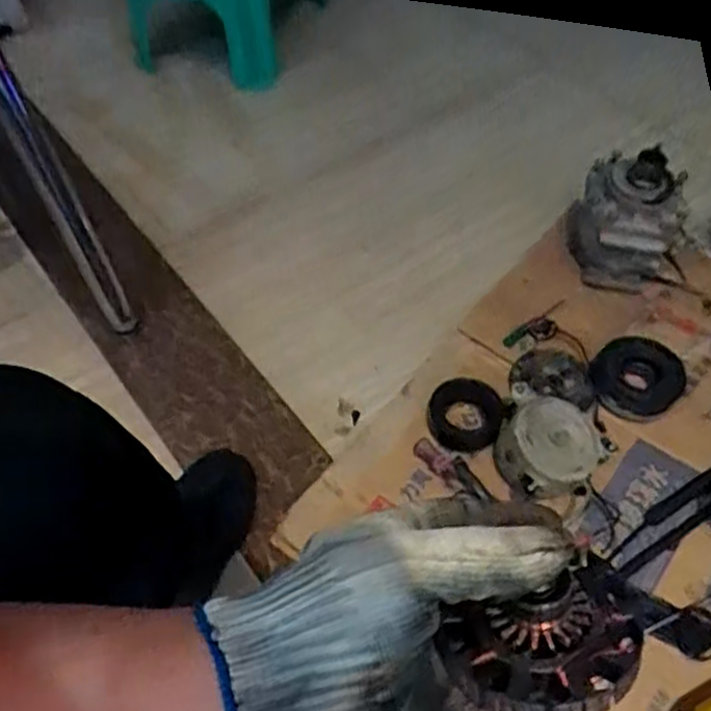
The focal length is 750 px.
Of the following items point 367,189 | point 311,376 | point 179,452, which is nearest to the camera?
point 179,452

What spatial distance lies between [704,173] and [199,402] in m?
0.895

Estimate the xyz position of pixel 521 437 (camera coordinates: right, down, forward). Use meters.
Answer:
(0.184, 0.090, 0.828)

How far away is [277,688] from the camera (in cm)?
24.3

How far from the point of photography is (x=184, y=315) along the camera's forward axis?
3.393 ft

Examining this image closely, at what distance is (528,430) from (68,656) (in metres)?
0.648

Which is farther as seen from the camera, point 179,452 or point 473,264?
point 473,264

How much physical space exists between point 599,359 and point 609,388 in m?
0.041

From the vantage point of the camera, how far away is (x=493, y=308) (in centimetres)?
108.9

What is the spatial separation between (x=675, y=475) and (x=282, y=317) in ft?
1.828

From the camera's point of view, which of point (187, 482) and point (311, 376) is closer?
point (187, 482)

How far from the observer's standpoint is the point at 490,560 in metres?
0.267

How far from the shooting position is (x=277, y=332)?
105.8 cm

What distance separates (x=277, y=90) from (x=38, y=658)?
56.08 inches

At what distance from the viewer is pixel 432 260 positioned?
1.110m

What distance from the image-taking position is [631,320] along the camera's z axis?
41.64 inches

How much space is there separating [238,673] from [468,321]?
0.858m

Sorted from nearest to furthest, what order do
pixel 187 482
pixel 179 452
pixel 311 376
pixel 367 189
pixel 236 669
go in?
pixel 236 669, pixel 187 482, pixel 179 452, pixel 311 376, pixel 367 189

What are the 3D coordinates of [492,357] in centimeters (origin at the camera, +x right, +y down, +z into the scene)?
(17.3, 0.2, 94.7)

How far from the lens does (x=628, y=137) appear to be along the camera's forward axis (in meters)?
1.457

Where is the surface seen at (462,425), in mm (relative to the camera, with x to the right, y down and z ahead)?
(136, 90, 954)

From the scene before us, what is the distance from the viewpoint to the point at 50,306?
958mm

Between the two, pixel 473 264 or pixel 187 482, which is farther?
pixel 473 264
